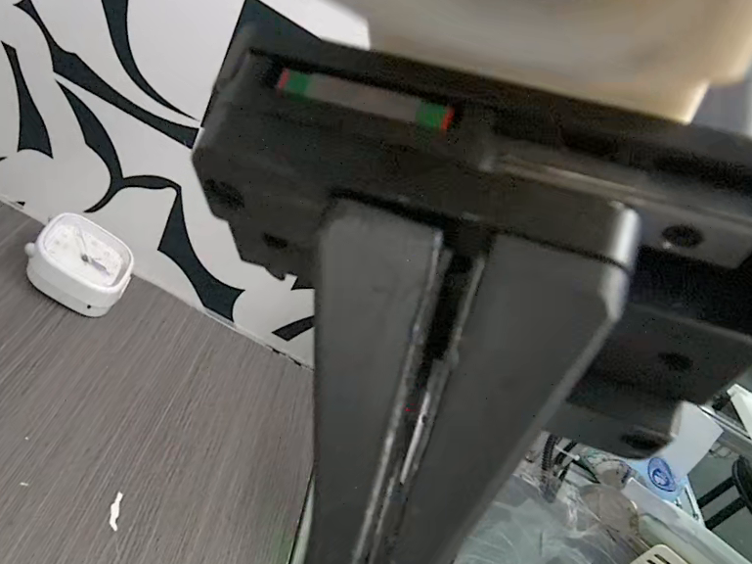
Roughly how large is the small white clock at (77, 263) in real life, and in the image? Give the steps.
True span ≈ 9.0 cm
Endpoints: (54, 298), (102, 227)
Span in the image = √((102 - 54)² + (298 - 227)²) = 86 px
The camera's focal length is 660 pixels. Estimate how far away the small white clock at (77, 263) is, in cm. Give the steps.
Distance from the camera = focal length × true span / span in the image = 660 × 9.0 / 86 = 69.1 cm
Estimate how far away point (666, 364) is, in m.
0.12
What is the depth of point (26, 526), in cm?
48.9
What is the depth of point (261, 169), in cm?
10.7
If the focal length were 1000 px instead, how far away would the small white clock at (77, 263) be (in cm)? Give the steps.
Distance from the camera = focal length × true span / span in the image = 1000 × 9.0 / 86 = 104.7 cm
